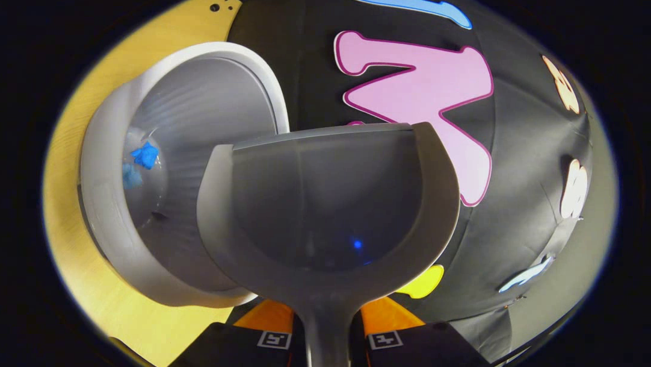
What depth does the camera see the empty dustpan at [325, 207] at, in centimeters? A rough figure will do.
around 15 centimeters
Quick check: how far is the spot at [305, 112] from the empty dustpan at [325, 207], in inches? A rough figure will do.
around 11 inches
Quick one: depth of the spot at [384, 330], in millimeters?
around 67 millimeters
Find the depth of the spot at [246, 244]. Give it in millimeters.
around 140 millimeters
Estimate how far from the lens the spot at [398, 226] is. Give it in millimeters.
around 134 millimeters
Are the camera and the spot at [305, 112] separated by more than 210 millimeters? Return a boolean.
true
